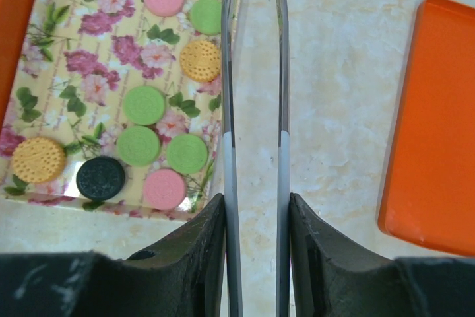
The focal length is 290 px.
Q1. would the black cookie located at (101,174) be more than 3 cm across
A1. yep

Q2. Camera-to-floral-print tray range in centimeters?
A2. 31.8

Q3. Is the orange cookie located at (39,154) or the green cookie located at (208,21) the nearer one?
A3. orange cookie

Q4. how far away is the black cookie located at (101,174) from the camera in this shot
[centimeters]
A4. 29.3

